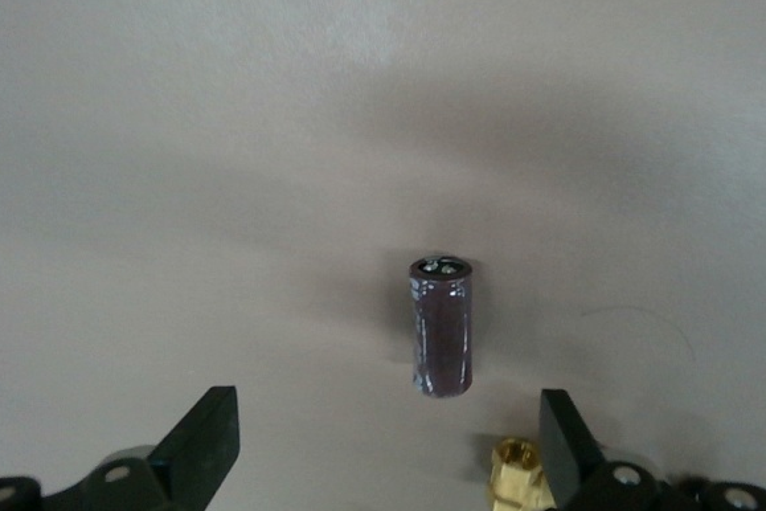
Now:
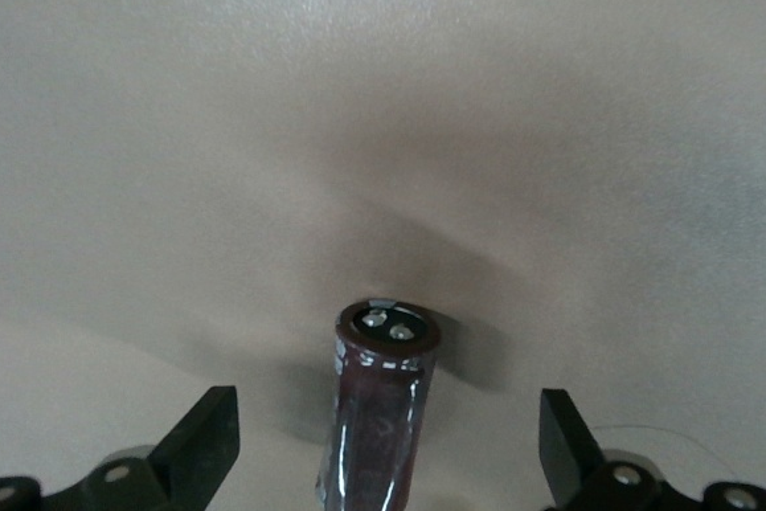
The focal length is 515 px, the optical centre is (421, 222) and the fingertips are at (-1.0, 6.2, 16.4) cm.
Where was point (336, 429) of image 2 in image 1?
[419, 334]
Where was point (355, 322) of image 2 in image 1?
[419, 269]
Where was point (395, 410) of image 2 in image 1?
[454, 315]
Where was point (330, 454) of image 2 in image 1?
[420, 353]
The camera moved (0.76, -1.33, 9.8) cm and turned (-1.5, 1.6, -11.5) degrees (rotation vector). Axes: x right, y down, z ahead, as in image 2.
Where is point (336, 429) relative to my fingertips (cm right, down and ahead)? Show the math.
In image 1: (419, 334)
Lens distortion: small
Corrected for the turn = (419, 334) rotated by (1.5, -1.6, 11.5) degrees = (384, 316)
Parallax in y = 316 − 429 = -113 px
Pixels from centre = 316 − 222 = 94 px
Depth = (focal length × move down − pixels from centre × move ahead) ÷ parallax = (515 × (-1.33) − 94 × 9.8) ÷ (-113) = (-684.95 − 921.2) ÷ (-113) = -1606.15 ÷ (-113) = 14.2 cm
Right of the camera = (x − centre x) × depth ÷ focal length = (336 − 421) × 14.2 ÷ 515 = -2.3 cm
Down from the camera = (y − centre y) × depth ÷ focal length = (429 − 222) × 14.2 ÷ 515 = 5.7 cm
From the fingertips = (right, down, depth) − fingertips = (-2.3, 5.7, 14.2) − (-1.0, 6.2, 16.4) = (-1.3, -0.5, -2.2) cm
Between the fingers? yes
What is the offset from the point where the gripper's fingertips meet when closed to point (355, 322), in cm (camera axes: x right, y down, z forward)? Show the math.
In image 1: (419, 269)
Lens distortion: small
Corrected for the turn = (419, 269) rotated by (1.5, -1.6, 11.5) degrees = (397, 253)
Parallax in y = 253 − 322 = -69 px
Pixels from centre = 253 − 222 = 31 px
Depth = (focal length × move down − pixels from centre × move ahead) ÷ parallax = (515 × (-1.33) − 31 × 9.8) ÷ (-69) = (-684.95 − 303.8) ÷ (-69) = -988.75 ÷ (-69) = 14.3 cm
Right of the camera = (x − centre x) × depth ÷ focal length = (355 − 421) × 14.3 ÷ 515 = -1.8 cm
Down from the camera = (y − centre y) × depth ÷ focal length = (322 − 222) × 14.3 ÷ 515 = 2.8 cm
From the fingertips = (right, down, depth) − fingertips = (-1.8, 2.8, 14.3) − (-1.0, 6.2, 16.4) = (-0.8, -3.4, -2.1) cm
Between the fingers? no
